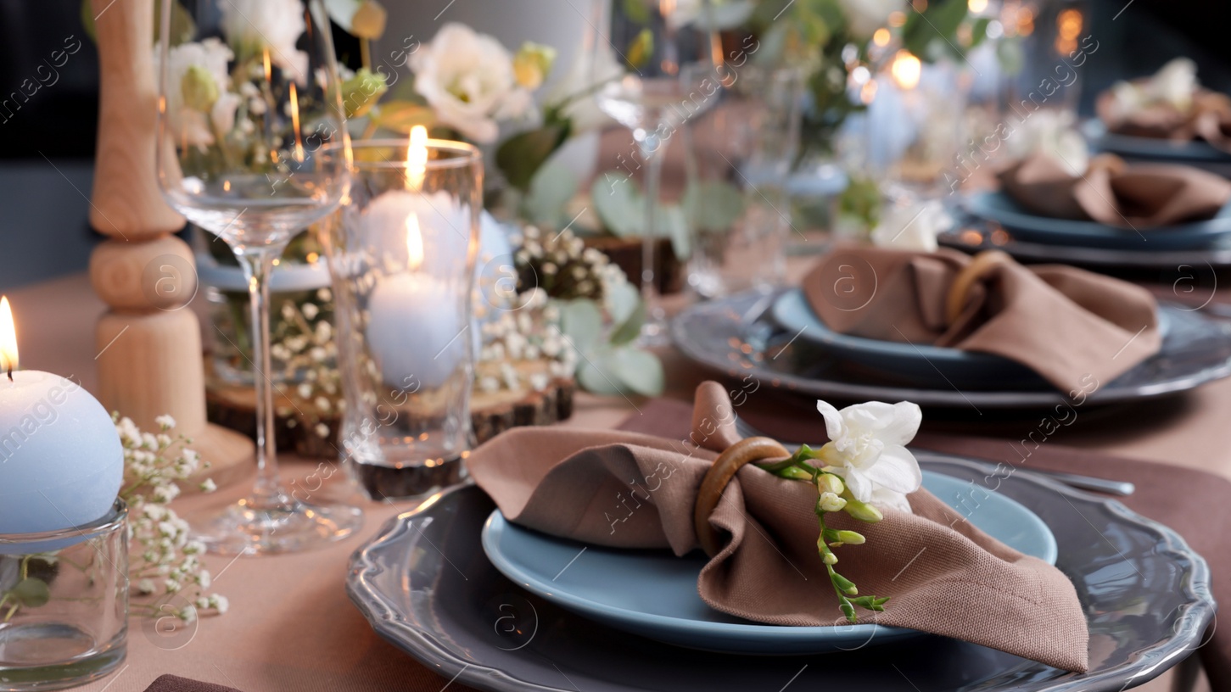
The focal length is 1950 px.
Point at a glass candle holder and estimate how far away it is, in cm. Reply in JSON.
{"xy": [406, 311], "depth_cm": 77.9}
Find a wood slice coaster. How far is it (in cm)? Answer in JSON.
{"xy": [327, 438], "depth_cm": 84.0}
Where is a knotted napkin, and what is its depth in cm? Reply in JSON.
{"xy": [782, 538], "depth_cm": 64.7}
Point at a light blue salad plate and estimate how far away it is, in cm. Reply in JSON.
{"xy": [676, 597], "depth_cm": 65.3}
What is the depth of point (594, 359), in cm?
93.7
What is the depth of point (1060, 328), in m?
0.87
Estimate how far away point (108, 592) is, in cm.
63.0
